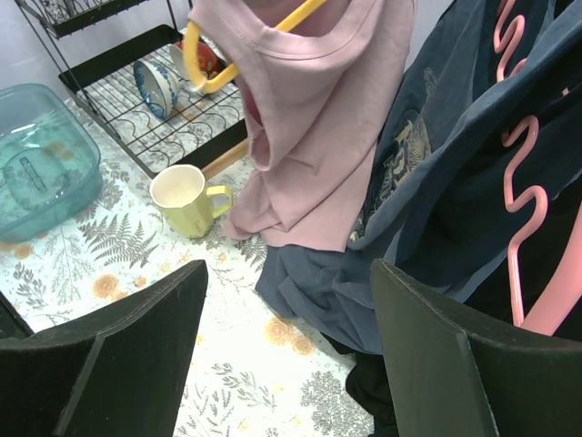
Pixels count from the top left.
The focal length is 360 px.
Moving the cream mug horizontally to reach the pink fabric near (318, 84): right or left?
right
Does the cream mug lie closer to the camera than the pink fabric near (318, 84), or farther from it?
farther
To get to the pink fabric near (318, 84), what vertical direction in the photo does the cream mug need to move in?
up
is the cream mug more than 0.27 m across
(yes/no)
no
